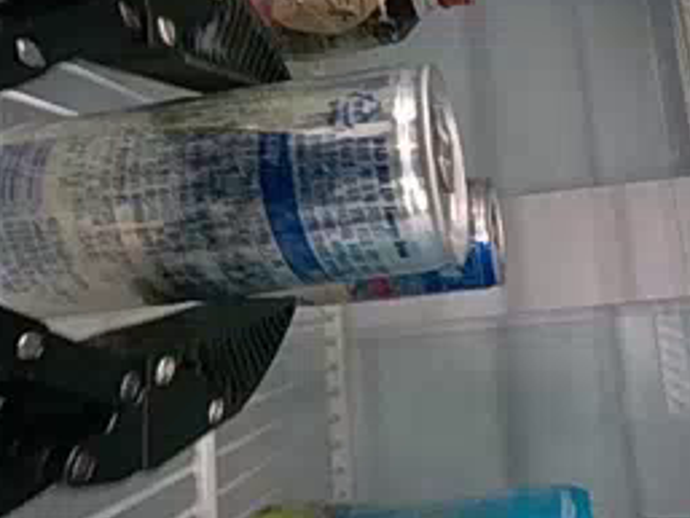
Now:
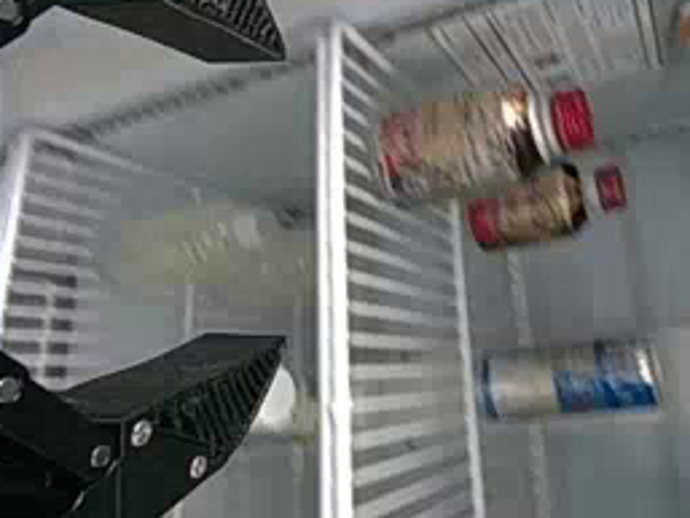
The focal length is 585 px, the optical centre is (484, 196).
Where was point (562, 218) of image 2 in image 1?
[373, 4]
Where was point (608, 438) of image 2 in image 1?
[431, 337]
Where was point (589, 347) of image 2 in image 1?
hidden
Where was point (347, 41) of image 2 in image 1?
out of view
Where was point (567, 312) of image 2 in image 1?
hidden
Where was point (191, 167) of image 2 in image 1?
out of view
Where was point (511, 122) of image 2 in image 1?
out of view
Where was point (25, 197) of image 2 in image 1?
out of view
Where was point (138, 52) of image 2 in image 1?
out of view
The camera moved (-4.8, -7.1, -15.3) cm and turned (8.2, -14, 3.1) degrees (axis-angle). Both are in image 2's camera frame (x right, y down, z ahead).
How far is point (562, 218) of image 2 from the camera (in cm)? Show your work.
Same point in image 1: (373, 4)
Lens distortion: small
Corrected for the turn = (373, 4) rotated by (-8.2, 14, -3.1) degrees = (511, 98)
Disparity in y = 98 - 218 = -120 px
Pixels from centre = 98 - 196 = -98 px
Depth = (focal length · move down - pixels from centre · move ahead) / disparity = (585 · (-7.1) - (-98) · (-15.3)) / (-120) = (-4153.5 - 1499.4) / (-120) = -5652.9 / (-120) = 47.1 cm
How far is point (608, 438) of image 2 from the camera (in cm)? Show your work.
Same point in image 1: (431, 337)
Lens distortion: small
Corrected for the turn = (431, 337) rotated by (-8.2, 14, -3.1) degrees = (586, 430)
Disparity in x = 586 - 608 = -22 px
Pixels from centre = 586 - 484 = 102 px
Depth = (focal length · move right - pixels from centre · move ahead) / disparity = (585 · (-4.8) - 102 · (-15.3)) / (-22) = (-2808 - (-1560.6)) / (-22) = -1247.4 / (-22) = 56.7 cm
